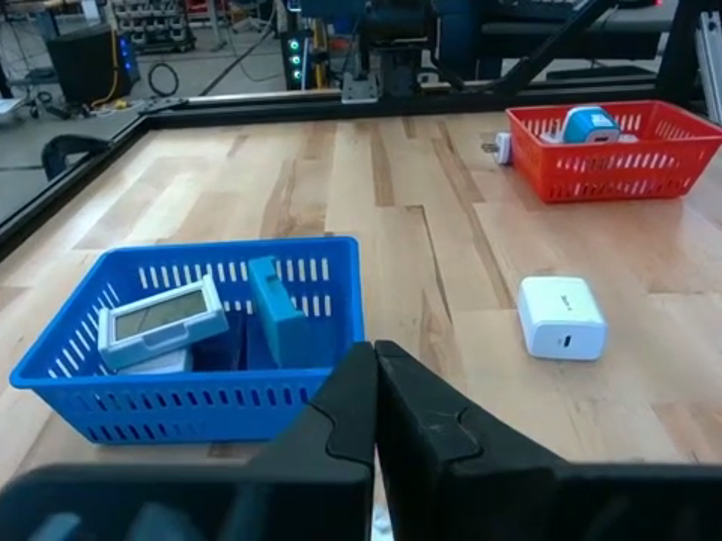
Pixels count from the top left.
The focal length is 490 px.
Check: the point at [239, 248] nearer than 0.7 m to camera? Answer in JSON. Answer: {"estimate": true}
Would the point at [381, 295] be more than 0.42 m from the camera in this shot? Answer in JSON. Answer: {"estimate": false}
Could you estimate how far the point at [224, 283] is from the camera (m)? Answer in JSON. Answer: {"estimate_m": 0.293}
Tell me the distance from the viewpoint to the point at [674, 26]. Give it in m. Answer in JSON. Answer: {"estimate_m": 0.641}
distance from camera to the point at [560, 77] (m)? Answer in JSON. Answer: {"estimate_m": 0.768}
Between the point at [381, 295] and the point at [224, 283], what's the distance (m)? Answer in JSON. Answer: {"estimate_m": 0.107}
